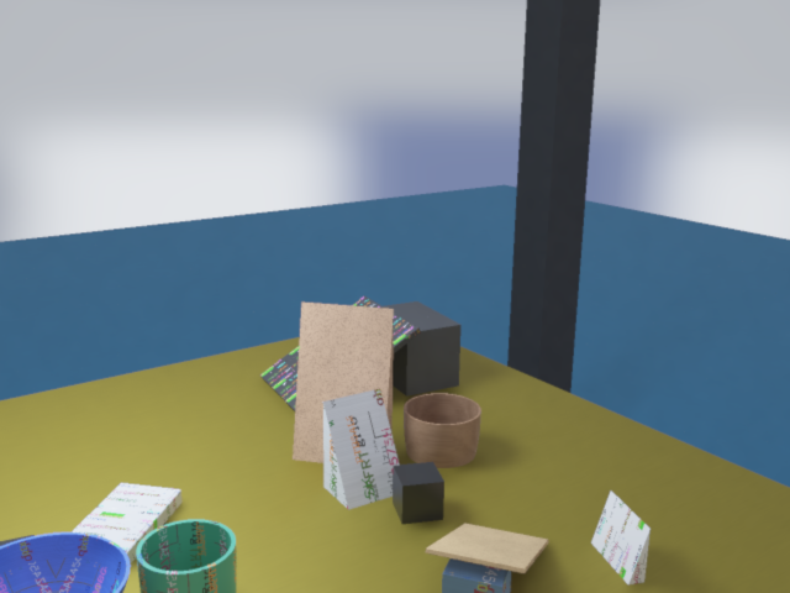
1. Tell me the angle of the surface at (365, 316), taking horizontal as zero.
~76 deg
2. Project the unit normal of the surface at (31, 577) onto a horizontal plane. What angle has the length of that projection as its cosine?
~32 deg
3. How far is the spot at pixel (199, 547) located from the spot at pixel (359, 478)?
~7.9 inches
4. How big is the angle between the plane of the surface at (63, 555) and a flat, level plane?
~64 deg
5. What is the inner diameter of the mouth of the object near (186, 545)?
~2.9 inches
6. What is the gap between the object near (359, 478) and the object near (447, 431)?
~1.7 inches
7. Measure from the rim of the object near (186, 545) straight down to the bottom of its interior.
~2.3 inches
